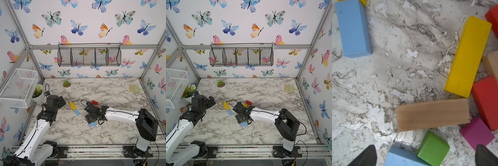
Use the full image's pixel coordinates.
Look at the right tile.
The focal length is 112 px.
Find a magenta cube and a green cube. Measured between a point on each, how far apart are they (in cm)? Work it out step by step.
Magenta cube: pixel (476, 133), depth ≈ 13.9 cm
Green cube: pixel (433, 149), depth ≈ 13.9 cm
Gap across the image ≈ 5.7 cm
Depth gap = 13.9 - 13.9 = 0.0 cm
Total distance = √(gap across the image² + depth gap²) = √(5.7² + 0.0²) = 5.7 cm
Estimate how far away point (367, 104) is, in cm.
15.1
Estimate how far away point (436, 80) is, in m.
0.15
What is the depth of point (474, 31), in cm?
13.7
